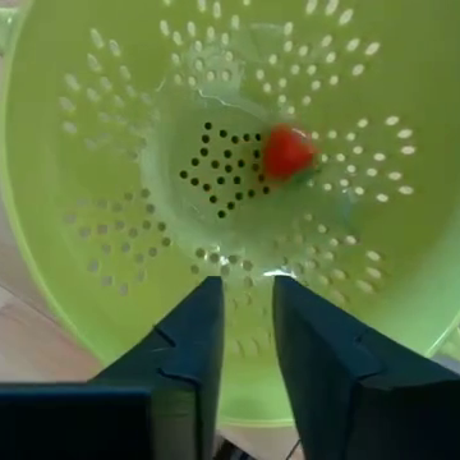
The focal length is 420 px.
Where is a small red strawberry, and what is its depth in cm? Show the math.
Pixel: (289, 148)
Edge pixels: (278, 178), (298, 131)
Span in pixels = sqrt((298 - 278)^2 + (178 - 131)^2) = 51 px
Physical span: about 2.1 cm
Distance = focal length * physical span / span in pixels = 420 * 2.1 / 51 = 17.3 cm
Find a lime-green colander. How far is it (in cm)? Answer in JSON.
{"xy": [152, 84], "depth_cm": 15.1}
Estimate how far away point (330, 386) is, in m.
0.068
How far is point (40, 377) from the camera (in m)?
0.299
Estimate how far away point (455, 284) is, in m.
0.136
